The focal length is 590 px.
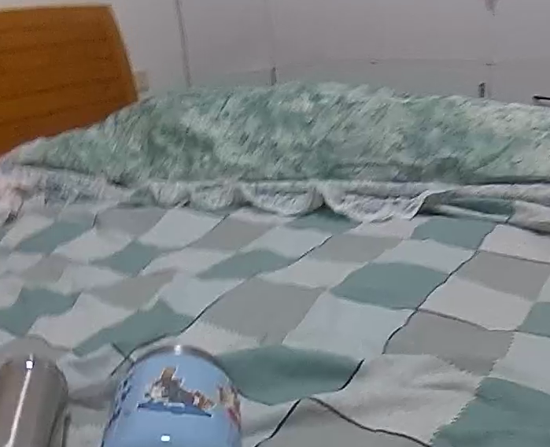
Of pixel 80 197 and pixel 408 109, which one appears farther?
pixel 80 197

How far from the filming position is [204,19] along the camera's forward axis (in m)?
2.429

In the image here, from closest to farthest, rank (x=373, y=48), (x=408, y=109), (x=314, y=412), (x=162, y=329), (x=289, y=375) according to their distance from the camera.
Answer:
(x=314, y=412) → (x=289, y=375) → (x=162, y=329) → (x=408, y=109) → (x=373, y=48)

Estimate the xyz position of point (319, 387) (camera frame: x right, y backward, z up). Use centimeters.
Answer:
(3.4, -42.8, -12.2)

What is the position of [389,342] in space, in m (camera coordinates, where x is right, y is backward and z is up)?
(0.097, -0.485, -0.099)

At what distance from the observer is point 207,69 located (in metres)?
2.495

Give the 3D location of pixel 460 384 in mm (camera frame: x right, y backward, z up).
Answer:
(141, -416, -115)

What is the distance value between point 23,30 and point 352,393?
68.57 inches

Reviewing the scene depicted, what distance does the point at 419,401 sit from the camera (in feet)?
1.310

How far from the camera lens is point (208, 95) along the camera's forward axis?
1336 millimetres

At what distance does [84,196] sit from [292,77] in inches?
52.18

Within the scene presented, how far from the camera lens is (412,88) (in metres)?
2.073

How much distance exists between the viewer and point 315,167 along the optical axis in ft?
3.429

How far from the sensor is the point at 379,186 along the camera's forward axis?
92.7cm

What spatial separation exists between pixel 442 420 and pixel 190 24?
93.71 inches

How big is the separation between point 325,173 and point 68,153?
62.8 centimetres

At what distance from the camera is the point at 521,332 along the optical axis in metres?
0.495

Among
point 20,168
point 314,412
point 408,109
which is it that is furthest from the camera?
point 20,168

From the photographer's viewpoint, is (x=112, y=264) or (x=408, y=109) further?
(x=408, y=109)

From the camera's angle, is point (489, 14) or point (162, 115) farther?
point (489, 14)

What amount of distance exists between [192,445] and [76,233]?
0.722 metres

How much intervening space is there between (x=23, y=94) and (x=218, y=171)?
0.960 metres

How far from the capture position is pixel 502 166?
85.4 centimetres
